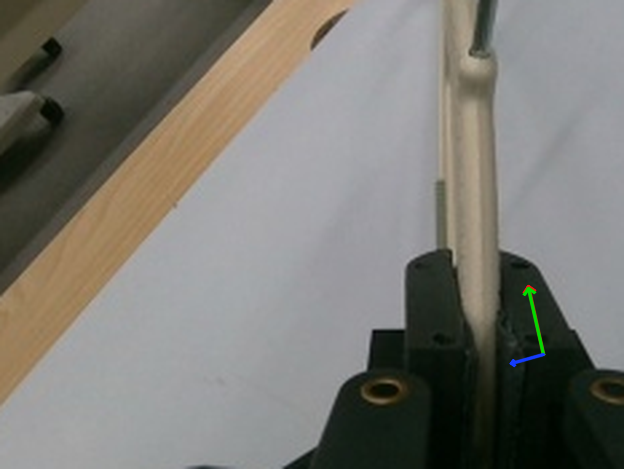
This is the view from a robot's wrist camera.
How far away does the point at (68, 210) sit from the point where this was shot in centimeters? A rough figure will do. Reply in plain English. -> Around 150 centimetres.
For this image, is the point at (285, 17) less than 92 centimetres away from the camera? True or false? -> true
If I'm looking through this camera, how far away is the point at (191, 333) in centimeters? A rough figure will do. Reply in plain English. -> About 26 centimetres from the camera.
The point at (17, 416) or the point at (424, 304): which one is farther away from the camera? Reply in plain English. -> The point at (17, 416) is deeper.
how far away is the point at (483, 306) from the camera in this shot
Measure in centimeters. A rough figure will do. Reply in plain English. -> Close to 9 centimetres.
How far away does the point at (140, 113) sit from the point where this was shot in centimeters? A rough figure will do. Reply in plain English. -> Roughly 157 centimetres.
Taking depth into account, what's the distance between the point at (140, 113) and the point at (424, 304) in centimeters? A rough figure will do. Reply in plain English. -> Best guess: 158 centimetres.
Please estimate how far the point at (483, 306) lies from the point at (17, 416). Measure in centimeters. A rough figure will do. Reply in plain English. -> Roughly 27 centimetres in a straight line.
